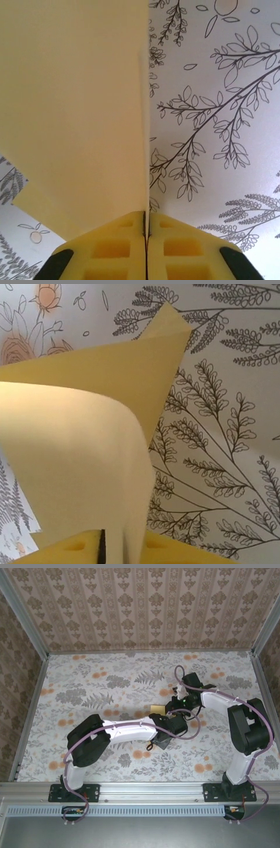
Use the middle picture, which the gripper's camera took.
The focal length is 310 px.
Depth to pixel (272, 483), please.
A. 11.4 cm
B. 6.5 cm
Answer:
A. 11.4 cm
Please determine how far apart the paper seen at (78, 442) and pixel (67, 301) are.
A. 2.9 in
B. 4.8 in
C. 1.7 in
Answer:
A. 2.9 in
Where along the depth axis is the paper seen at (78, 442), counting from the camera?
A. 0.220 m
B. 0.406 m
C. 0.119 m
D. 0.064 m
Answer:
C. 0.119 m
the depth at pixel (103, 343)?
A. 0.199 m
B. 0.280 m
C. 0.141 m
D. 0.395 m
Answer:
C. 0.141 m
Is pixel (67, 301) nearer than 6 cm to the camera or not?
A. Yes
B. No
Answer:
B. No
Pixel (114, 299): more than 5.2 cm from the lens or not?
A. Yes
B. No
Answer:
A. Yes
